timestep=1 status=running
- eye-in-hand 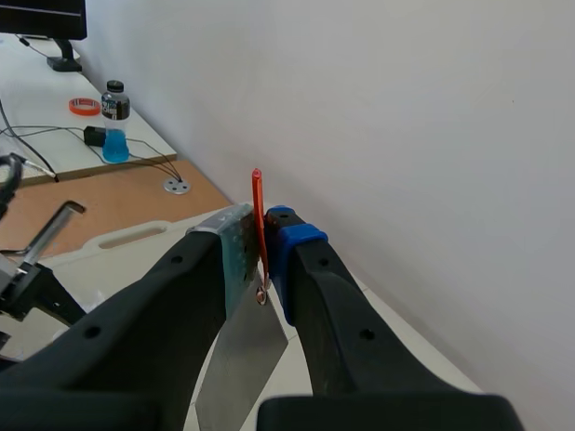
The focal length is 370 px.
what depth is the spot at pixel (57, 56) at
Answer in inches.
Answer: Depth: 57.2in.
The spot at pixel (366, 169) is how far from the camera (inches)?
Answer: It's 27.6in away.
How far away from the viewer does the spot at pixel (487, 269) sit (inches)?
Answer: About 23.2in.
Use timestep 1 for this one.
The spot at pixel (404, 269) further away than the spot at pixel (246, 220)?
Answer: Yes.
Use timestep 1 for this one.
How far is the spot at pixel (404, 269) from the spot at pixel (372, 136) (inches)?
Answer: About 10.4in apart.
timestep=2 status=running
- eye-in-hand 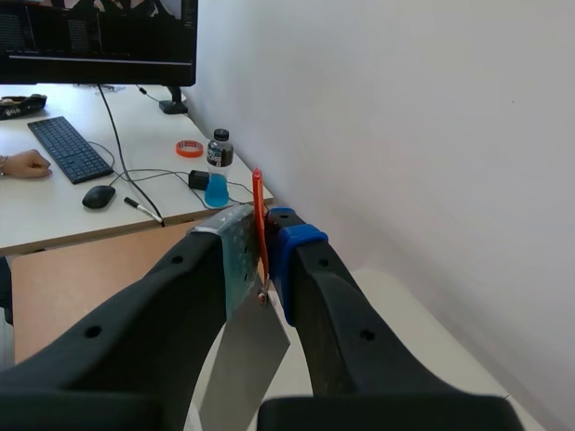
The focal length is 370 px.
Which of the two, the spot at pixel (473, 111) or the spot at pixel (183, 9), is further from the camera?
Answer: My answer is the spot at pixel (183, 9).
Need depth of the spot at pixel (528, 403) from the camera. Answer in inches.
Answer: Depth: 23.8in.
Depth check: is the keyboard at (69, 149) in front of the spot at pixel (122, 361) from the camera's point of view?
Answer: No.
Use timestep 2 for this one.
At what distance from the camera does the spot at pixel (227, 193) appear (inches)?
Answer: It's about 41.9in away.
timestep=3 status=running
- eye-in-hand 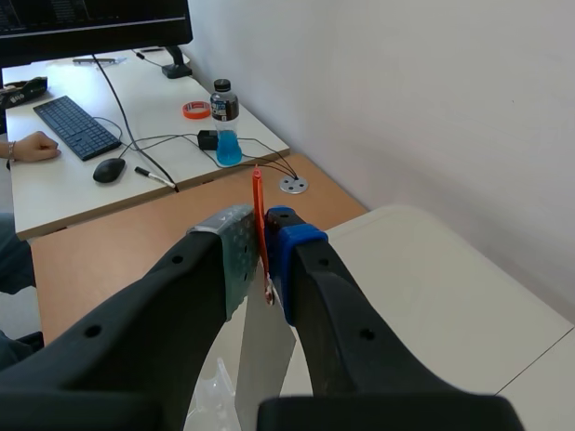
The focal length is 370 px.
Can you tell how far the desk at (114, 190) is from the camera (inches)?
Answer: Looks like 35.2in.
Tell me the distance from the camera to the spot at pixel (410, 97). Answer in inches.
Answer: Its depth is about 25.6in.
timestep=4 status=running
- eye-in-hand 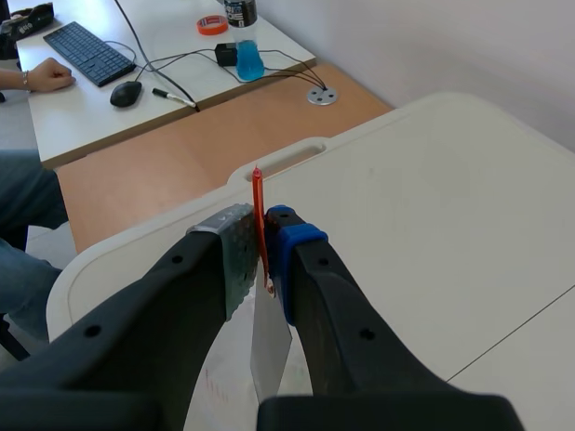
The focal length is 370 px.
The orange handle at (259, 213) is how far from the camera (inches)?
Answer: 4.9in.
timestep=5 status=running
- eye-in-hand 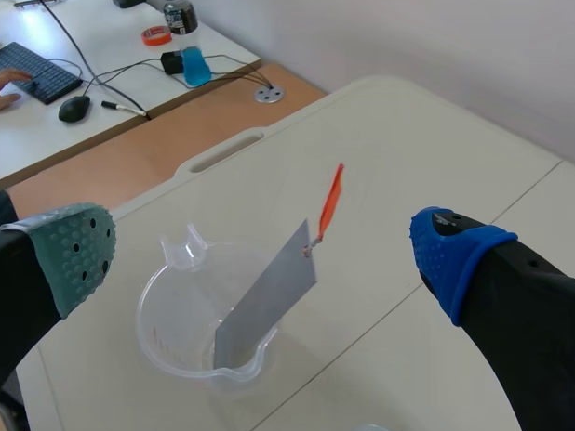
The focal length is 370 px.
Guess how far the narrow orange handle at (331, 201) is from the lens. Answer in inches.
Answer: It's 14.9in away.
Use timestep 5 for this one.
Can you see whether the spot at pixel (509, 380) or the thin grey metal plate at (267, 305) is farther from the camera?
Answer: The thin grey metal plate at (267, 305) sits farther back.
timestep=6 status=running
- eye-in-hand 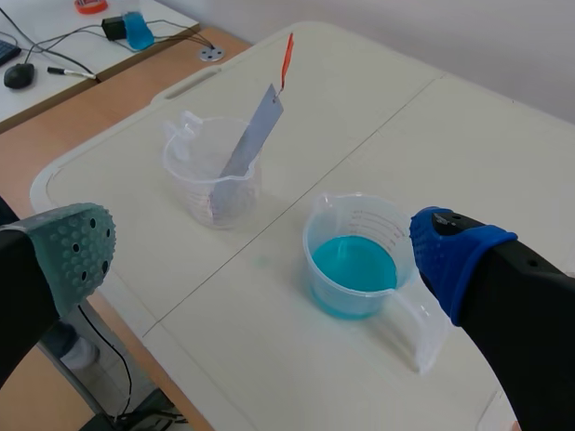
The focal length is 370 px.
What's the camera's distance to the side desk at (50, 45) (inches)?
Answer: It's roughly 39.2in from the lens.
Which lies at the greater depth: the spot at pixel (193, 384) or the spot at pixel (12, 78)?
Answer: the spot at pixel (12, 78)
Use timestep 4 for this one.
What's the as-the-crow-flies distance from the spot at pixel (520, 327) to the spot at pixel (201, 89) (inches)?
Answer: They're about 32.4in apart.
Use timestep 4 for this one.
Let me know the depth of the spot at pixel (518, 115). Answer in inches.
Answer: About 22.1in.
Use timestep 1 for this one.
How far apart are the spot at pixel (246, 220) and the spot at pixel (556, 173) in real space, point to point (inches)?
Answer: ~21.0in
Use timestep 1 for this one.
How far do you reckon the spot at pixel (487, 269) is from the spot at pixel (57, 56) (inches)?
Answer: It comes to 66.4in.
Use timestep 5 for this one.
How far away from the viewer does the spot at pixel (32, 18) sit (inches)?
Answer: 50.0in, roughly.
